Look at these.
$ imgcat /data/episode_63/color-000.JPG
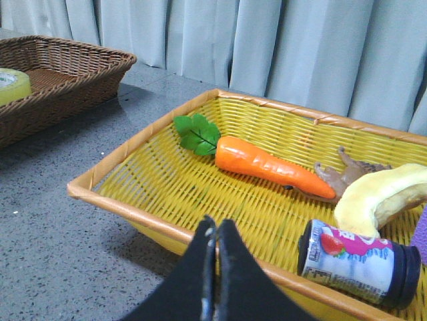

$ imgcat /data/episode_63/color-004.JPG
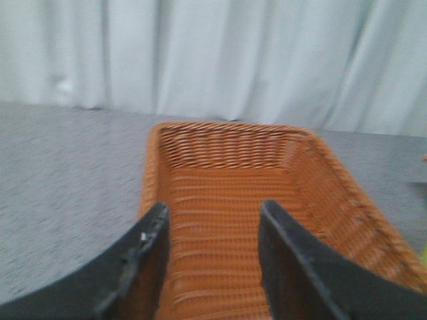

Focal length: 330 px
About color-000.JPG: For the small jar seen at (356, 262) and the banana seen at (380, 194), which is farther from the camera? the banana
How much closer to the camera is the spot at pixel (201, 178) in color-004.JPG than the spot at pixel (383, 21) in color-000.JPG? 3.5 in
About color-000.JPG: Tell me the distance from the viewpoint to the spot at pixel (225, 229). 4.0 in
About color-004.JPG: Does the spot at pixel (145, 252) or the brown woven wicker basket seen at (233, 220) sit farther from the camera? the brown woven wicker basket seen at (233, 220)
